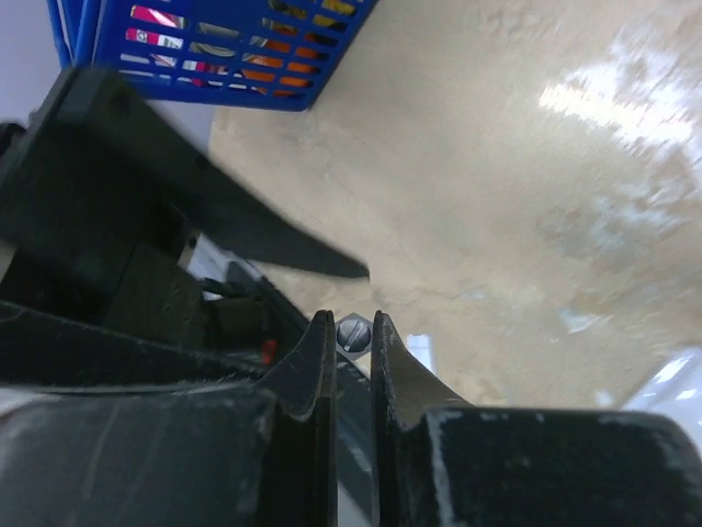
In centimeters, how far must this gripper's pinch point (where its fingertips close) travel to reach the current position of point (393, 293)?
21.2

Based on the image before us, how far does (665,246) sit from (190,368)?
229 millimetres

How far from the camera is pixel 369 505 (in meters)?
0.379

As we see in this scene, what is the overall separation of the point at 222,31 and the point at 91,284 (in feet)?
0.829

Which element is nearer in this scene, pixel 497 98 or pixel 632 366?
pixel 632 366

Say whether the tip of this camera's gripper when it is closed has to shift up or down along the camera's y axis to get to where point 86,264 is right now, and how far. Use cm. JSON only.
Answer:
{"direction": "up", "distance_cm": 2.0}

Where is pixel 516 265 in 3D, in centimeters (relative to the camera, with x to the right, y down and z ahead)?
(10.1, -0.3, 27.8)

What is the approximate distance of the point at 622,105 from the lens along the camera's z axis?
0.230 m

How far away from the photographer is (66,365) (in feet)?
0.392

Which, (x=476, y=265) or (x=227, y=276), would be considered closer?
(x=476, y=265)

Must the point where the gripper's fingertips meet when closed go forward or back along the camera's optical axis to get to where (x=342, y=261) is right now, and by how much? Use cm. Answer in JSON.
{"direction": "forward", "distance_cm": 3.3}

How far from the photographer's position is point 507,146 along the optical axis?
0.917 ft

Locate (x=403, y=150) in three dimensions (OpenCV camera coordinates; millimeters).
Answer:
(35, -95, 346)

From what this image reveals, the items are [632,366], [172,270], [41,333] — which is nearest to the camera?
[41,333]

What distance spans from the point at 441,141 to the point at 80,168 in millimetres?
243

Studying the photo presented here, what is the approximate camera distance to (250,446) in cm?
3.3

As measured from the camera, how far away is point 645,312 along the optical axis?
225 millimetres

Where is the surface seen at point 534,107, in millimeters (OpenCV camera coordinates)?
(109, -101, 266)

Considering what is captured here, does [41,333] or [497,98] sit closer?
[41,333]

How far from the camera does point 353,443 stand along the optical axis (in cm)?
39.2

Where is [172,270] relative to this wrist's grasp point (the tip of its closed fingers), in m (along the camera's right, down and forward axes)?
(-0.078, -0.018, 0.032)

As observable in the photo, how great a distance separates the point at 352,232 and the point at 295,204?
0.097 m

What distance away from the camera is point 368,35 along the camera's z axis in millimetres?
371

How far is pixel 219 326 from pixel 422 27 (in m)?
0.333

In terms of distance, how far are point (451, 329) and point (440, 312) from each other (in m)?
0.016

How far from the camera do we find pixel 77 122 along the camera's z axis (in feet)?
0.412

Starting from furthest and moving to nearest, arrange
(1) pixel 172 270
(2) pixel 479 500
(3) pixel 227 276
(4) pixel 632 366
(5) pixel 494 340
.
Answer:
(3) pixel 227 276, (5) pixel 494 340, (4) pixel 632 366, (1) pixel 172 270, (2) pixel 479 500
